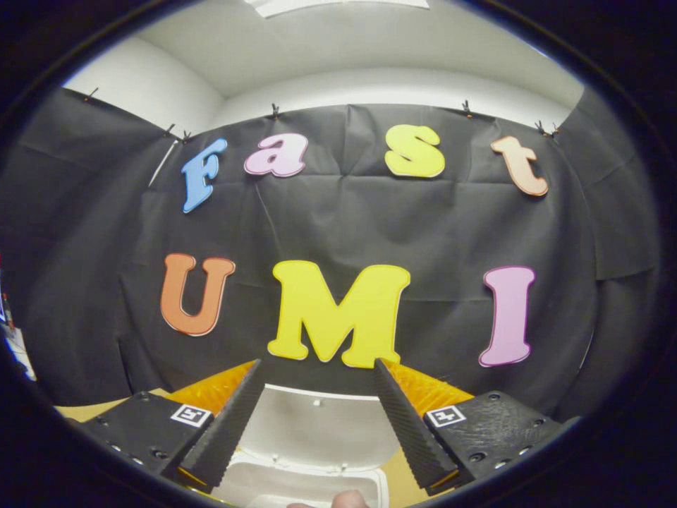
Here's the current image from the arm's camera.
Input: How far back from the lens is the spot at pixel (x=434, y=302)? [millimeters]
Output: In this image, the depth of the spot at pixel (x=434, y=302) is roughly 516 millimetres.
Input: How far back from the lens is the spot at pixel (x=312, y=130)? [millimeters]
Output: In this image, the depth of the spot at pixel (x=312, y=130) is roughly 726 millimetres.
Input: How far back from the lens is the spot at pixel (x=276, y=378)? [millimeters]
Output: In this image, the depth of the spot at pixel (x=276, y=378) is roughly 534 millimetres.
